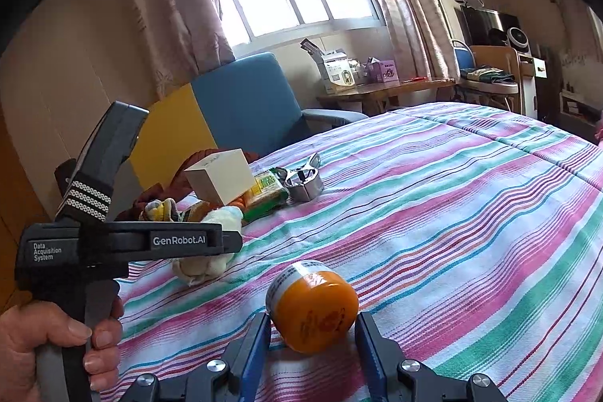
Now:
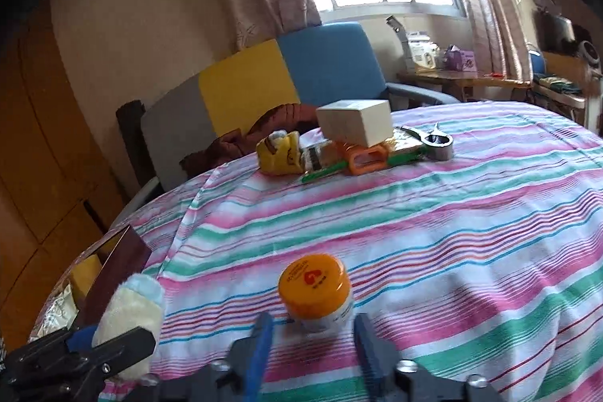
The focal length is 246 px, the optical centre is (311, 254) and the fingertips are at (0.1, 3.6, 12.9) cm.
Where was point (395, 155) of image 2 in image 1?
[253, 208]
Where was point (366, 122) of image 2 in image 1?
[215, 181]
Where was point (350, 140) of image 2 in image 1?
[211, 199]
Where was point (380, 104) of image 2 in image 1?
[233, 156]
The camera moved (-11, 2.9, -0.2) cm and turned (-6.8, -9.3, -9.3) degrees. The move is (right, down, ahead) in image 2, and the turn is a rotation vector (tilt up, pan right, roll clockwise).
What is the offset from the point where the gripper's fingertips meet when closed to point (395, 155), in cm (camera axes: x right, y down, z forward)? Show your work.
Match in image 1: (253, 208)
Lens distortion: too large to triangulate
Depth by eye ≈ 26.3 cm
Right of the camera ≈ 10.0 cm
Down from the camera ≈ -11.7 cm
Offset = (right, down, depth) - fingertips = (10.0, -11.7, 26.3) - (0.1, 3.6, 12.9) = (9.9, -15.3, 13.4) cm
Between the fingers? no
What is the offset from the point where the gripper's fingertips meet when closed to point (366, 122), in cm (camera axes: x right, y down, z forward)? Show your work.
Match in image 1: (215, 181)
Lens distortion: too large to triangulate
Depth by eye ≈ 24.8 cm
Right of the camera ≈ 6.3 cm
Down from the camera ≈ -15.1 cm
Offset = (right, down, depth) - fingertips = (6.3, -15.1, 24.8) - (0.1, 3.6, 12.9) = (6.2, -18.7, 11.9) cm
Between the fingers? no
